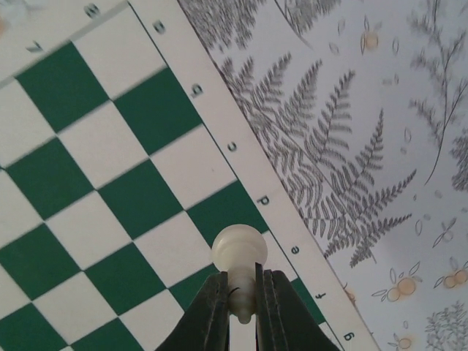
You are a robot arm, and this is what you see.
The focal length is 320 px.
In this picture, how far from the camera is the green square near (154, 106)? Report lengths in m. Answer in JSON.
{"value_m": 0.174}

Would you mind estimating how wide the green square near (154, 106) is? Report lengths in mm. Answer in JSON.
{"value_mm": 36}

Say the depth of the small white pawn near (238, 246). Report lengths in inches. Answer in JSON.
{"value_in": 4.5}

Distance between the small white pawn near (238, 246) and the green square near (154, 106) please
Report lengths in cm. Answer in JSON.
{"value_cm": 10.0}

